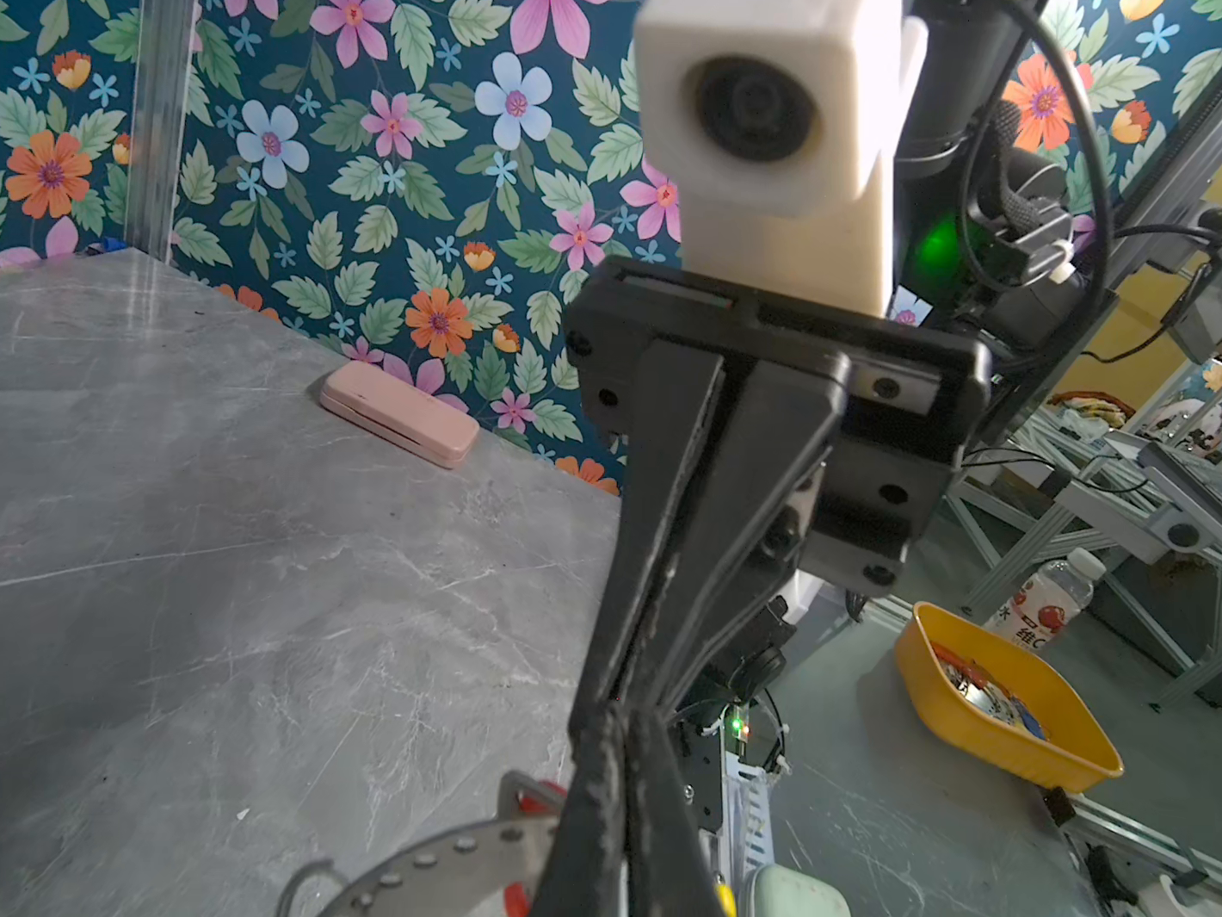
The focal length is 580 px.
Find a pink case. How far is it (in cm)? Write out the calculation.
Pixel: (373, 399)
Opposite edges: (329, 376), (470, 449)
Span in pixels = sqrt((470 - 329)**2 + (449 - 376)**2) = 159 px
Actual span ~ 16.6 cm
Depth = focal length * actual span / span in pixels = 580 * 16.6 / 159 = 60.6 cm
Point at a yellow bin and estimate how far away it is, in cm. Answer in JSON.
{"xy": [1073, 759], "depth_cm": 62.3}
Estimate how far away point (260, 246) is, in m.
0.739
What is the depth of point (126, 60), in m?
0.625
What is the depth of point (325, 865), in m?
0.321
